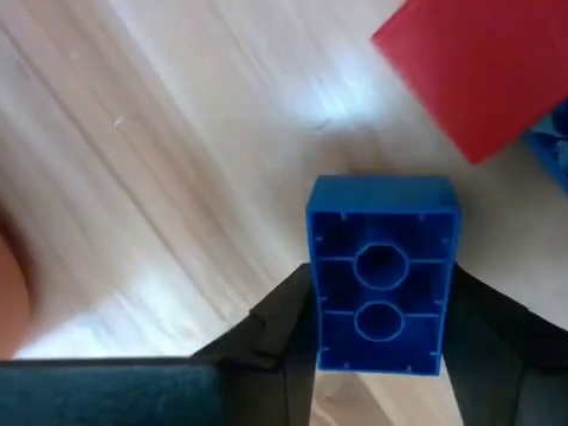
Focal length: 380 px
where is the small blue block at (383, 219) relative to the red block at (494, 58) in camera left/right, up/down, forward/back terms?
14 mm left, 26 mm down and 26 mm forward
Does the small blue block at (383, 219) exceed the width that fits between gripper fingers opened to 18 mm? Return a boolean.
true
